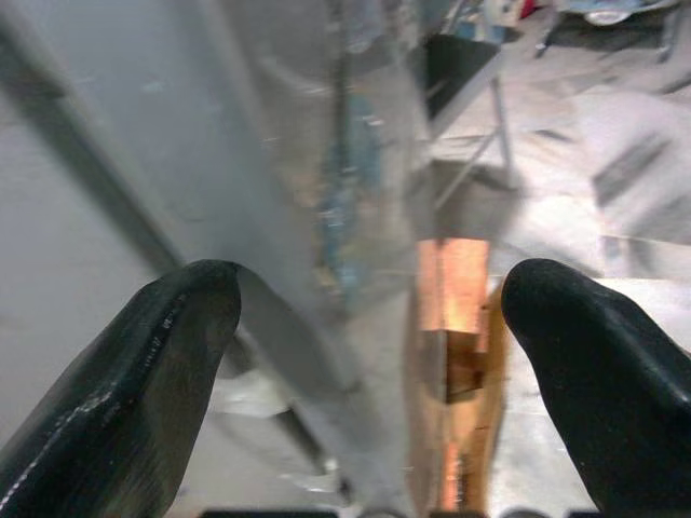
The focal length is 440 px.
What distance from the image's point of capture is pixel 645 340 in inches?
2.59

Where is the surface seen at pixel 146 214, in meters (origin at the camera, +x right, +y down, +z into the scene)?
(-0.043, -0.009, 0.093)

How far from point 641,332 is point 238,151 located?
7.2 centimetres

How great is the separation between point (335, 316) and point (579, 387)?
5.7 centimetres

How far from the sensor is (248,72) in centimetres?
7.2

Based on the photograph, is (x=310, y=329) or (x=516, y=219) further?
(x=516, y=219)

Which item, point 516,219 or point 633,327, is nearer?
point 633,327

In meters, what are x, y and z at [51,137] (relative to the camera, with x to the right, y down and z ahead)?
(-0.056, -0.023, 0.082)

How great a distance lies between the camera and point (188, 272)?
3.21 inches

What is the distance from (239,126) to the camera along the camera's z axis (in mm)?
75

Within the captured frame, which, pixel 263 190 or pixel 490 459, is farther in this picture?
pixel 490 459

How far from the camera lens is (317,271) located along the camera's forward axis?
4.01 inches

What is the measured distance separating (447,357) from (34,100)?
0.754 metres

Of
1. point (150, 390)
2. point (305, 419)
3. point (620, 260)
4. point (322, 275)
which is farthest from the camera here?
point (620, 260)

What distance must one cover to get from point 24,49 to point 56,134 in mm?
15

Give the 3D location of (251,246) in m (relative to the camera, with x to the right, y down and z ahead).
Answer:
(-0.020, -0.002, 0.093)

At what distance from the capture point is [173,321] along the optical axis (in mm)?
70

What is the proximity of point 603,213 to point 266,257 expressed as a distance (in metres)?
1.128

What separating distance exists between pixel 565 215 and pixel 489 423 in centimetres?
57.4

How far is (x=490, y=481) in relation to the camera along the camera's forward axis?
0.721 m

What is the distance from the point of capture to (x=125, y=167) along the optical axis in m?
0.084

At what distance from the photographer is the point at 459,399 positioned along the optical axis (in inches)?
31.82

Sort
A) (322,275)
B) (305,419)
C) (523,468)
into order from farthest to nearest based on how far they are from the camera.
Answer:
(523,468) > (305,419) > (322,275)
